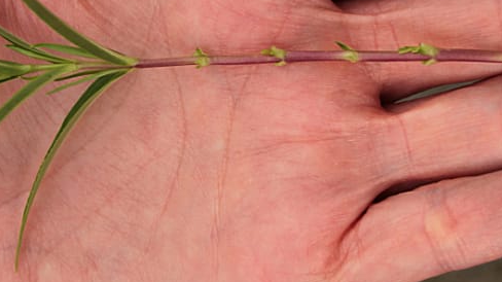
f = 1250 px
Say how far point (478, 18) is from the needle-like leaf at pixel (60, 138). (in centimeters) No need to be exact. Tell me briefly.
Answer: 8 cm or so.
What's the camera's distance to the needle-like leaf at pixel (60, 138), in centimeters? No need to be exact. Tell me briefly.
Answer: The depth is 22 cm.
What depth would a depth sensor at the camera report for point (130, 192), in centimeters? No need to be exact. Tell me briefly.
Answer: Maybe 25 cm.
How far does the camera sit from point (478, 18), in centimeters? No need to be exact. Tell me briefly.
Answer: Its depth is about 24 cm.
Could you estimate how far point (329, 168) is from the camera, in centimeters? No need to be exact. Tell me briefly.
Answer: 24 cm.
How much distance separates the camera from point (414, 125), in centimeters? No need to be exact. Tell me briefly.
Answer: I'd say 24 cm.
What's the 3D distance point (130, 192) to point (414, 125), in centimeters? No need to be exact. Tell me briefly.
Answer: Approximately 6 cm.
